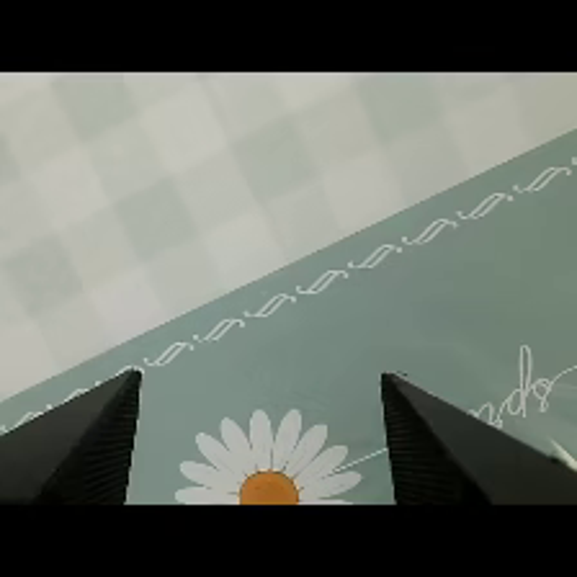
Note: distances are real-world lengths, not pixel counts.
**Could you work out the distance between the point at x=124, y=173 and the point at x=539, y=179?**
24.2 cm

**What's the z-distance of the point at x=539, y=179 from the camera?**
35.8 cm

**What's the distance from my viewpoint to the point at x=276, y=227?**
36.8 cm

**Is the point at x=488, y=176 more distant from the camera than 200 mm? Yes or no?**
Yes

